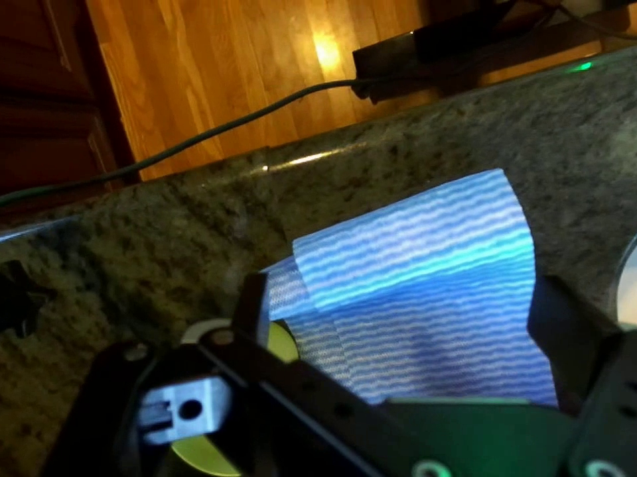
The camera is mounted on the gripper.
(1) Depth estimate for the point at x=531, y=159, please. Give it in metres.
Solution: 0.298 m
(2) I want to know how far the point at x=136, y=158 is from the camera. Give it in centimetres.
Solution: 127.8 cm
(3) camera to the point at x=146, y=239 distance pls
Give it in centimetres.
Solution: 34.8 cm
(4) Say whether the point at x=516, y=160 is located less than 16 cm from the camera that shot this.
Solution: no
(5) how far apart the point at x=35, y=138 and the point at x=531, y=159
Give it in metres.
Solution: 0.953 m
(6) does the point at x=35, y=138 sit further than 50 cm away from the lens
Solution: yes
